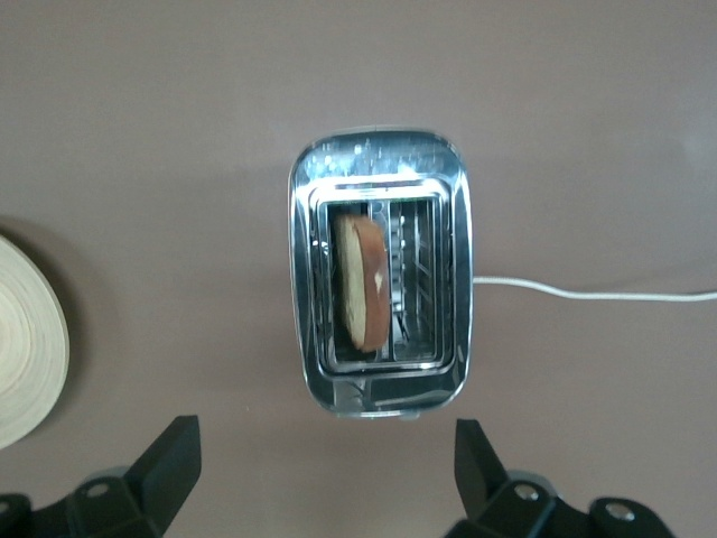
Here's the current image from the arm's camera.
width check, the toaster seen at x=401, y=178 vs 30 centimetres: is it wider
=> no
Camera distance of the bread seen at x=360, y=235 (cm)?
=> Approximately 32.2 centimetres.
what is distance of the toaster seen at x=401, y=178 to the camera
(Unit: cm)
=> It's about 35.5 centimetres away.
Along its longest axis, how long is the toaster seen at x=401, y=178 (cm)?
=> I'd put the toaster seen at x=401, y=178 at 24.9 centimetres.
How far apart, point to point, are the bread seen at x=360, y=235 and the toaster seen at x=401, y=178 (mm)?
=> Around 69 millimetres, point to point.
